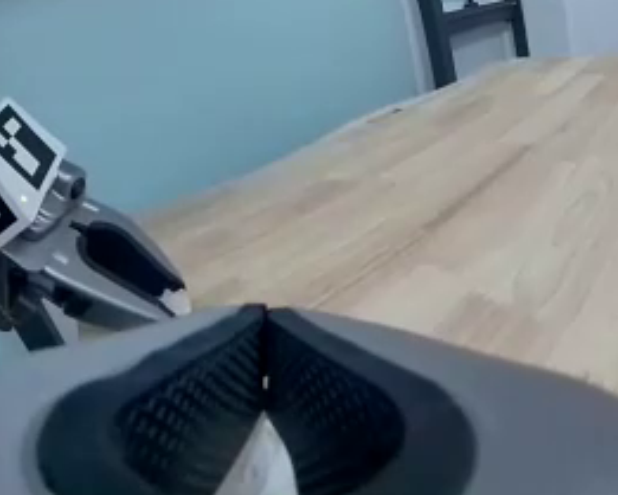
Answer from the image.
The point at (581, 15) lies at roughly 162.3 cm from the camera.
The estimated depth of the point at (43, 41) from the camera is 62.2 cm.
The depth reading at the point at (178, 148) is 92.1 cm.
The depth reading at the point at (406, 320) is 27.4 cm.
